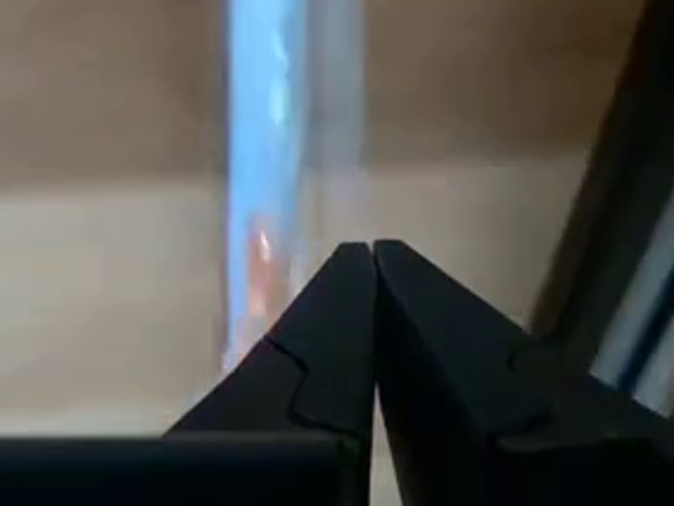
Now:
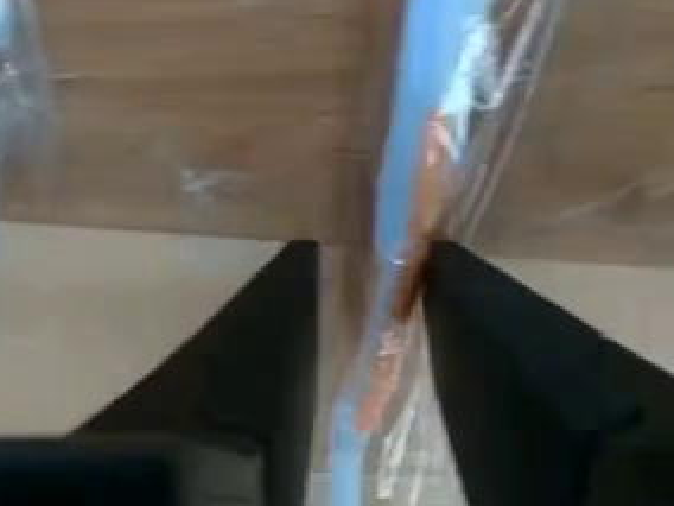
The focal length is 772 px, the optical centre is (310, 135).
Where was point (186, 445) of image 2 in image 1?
on the gripper
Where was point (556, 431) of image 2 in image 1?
on the gripper
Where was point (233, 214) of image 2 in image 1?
out of view
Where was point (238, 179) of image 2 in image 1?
out of view
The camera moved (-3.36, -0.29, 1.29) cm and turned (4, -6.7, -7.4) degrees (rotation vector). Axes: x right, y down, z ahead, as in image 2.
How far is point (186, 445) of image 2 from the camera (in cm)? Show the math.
In image 1: it moves with the camera, so can't triangulate
Depth by eye ≈ 3.5 cm
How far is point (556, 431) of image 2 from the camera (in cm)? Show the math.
In image 1: it moves with the camera, so can't triangulate
Depth by eye ≈ 6.3 cm
